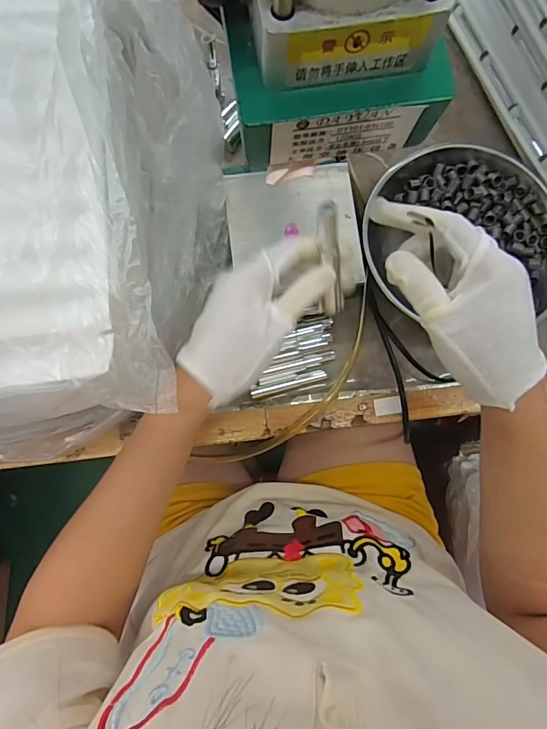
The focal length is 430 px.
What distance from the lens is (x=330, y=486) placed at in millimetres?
506

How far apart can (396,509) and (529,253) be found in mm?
309

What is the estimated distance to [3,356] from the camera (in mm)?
245

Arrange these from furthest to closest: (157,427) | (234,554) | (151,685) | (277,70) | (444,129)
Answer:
(444,129) → (234,554) → (157,427) → (151,685) → (277,70)

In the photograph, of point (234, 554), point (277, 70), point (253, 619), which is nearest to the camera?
point (277, 70)

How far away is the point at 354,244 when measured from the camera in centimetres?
40.0

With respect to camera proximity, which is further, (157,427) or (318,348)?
(318,348)

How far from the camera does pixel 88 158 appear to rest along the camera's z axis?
245mm

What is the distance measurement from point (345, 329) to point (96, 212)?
0.851 feet

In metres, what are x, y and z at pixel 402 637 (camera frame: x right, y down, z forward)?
(0.078, 0.164, 0.255)

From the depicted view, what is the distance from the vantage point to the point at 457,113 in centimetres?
47.9

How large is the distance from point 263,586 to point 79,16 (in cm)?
41.6

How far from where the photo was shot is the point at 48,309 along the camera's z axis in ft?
0.831

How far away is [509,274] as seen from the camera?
259 mm

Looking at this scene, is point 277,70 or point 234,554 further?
point 234,554

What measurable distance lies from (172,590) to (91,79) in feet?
1.190

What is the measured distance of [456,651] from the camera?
25.5 cm

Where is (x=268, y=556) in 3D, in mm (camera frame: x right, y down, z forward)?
(-4, 181, 398)

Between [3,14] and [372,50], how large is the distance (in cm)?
27.7

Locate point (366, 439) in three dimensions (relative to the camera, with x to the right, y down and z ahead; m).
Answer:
(0.116, 0.094, 0.531)

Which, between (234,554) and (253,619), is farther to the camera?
(234,554)

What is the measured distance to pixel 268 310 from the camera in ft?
0.946

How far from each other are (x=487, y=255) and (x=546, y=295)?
0.231 m
